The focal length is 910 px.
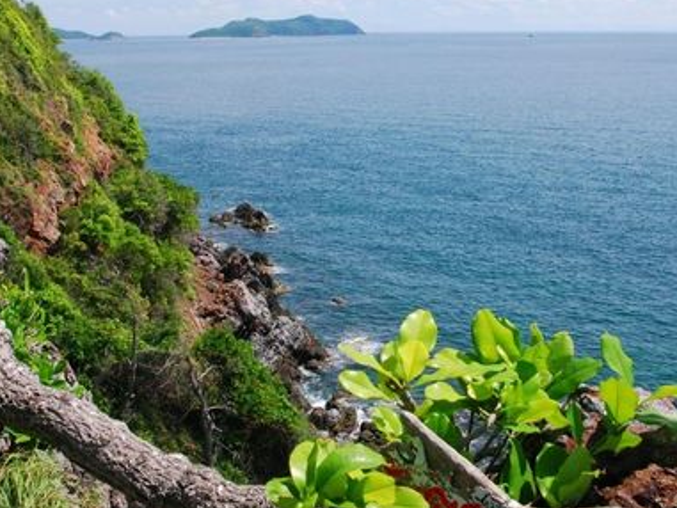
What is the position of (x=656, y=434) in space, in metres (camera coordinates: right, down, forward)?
(1.09, 0.62, 3.08)

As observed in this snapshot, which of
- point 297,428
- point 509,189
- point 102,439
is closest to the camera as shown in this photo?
point 102,439

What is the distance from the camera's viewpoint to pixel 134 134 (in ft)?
128

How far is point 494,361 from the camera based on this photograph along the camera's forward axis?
10.8ft

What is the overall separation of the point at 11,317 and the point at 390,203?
48943 millimetres

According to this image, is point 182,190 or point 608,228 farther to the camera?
point 608,228

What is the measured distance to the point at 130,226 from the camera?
2852cm

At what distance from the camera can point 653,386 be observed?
3334cm

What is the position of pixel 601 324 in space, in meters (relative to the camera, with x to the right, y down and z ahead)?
(10.64, 2.84, 36.32)

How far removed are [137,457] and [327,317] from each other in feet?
117

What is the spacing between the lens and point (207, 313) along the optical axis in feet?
110

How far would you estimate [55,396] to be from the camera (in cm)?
380

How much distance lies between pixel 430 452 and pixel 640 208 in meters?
54.3

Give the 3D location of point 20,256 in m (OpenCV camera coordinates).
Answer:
(-6.21, 0.04, 18.20)

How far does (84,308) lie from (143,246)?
17.7ft

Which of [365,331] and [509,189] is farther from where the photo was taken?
[509,189]

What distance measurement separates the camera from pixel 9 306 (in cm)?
870

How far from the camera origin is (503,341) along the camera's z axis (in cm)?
332

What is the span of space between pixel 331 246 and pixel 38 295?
31601mm

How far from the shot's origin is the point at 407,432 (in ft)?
8.62

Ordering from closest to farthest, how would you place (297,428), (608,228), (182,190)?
(297,428) < (182,190) < (608,228)

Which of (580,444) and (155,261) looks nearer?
(580,444)

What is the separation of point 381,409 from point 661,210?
5354cm
